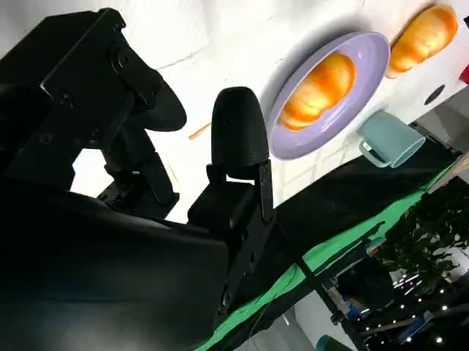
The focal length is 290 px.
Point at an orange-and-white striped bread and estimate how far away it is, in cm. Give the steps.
Pixel: (320, 89)
Edges: (285, 127), (351, 60)
Size in the image = sqrt((351 - 285)^2 + (127 - 60)^2) = 94 px
Physical size ≈ 10.3 cm
Distance from the camera = focal length * physical size / size in the image = 290 * 10.3 / 94 = 31.8 cm
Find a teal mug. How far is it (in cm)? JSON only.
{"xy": [388, 140], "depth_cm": 52.2}
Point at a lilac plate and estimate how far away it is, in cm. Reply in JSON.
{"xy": [370, 65], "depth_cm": 38.0}
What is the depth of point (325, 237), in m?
0.86
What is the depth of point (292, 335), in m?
1.62
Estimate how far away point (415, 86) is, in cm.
55.0
